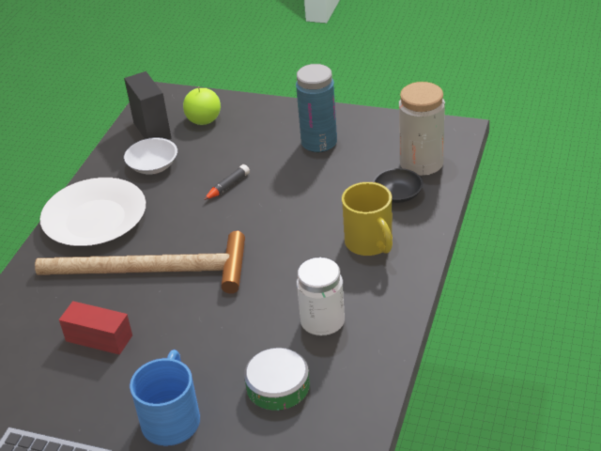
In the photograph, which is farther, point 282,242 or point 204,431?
point 282,242

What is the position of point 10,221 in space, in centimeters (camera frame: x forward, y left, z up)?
(279.3, 77.4, 1.1)

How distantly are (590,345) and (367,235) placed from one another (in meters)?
0.961

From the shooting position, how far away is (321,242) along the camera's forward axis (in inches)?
63.54

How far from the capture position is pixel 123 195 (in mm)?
1722

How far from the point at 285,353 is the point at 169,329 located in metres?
0.195

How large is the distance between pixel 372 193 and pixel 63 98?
187.5cm

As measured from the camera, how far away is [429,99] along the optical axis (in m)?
1.637

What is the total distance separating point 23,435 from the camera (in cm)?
134.8

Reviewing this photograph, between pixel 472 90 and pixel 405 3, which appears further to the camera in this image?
pixel 405 3

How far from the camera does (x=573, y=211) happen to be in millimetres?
2655

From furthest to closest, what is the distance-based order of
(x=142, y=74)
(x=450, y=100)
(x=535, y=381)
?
(x=450, y=100) → (x=535, y=381) → (x=142, y=74)

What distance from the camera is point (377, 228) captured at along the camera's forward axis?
5.095 ft

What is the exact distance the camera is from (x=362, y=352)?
143.6 cm

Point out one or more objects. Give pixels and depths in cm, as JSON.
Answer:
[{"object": "block", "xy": [96, 327], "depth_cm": 144.9}, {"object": "mug", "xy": [367, 225], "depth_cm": 154.6}]

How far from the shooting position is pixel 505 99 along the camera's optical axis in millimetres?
3055

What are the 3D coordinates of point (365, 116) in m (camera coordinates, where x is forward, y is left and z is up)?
(1.861, -0.116, 0.193)

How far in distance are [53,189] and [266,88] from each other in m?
0.726
